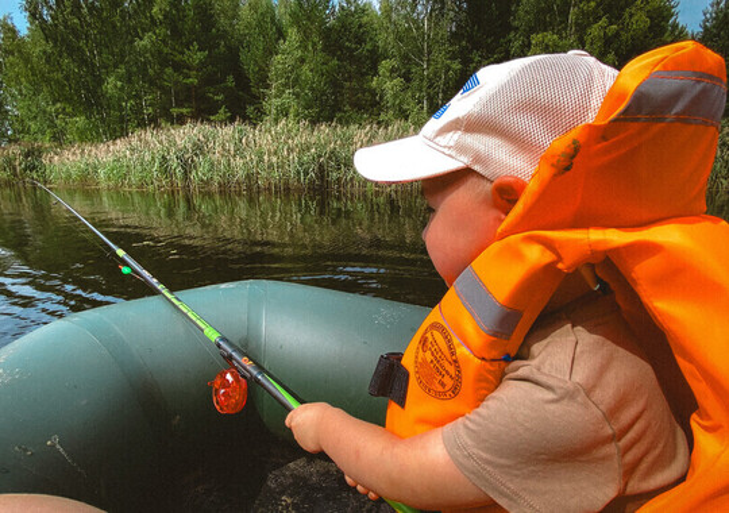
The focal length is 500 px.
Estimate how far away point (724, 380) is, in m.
0.320
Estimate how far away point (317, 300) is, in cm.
87.2
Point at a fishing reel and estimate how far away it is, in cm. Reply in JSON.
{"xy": [230, 392], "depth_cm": 70.9}
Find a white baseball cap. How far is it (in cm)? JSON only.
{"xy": [497, 120], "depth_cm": 41.5}
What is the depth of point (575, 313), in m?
0.385
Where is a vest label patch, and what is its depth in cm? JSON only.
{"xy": [438, 363], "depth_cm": 43.5}
